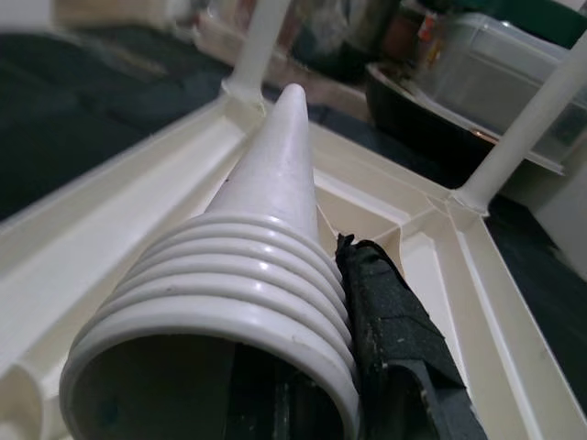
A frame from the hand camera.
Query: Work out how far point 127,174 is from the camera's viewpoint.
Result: 24 cm
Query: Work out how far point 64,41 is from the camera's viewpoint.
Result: 46 cm
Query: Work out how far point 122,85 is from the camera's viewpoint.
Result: 43 cm
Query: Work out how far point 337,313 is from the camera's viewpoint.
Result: 7 cm
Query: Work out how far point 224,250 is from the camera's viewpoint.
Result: 6 cm
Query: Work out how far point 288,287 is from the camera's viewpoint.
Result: 6 cm
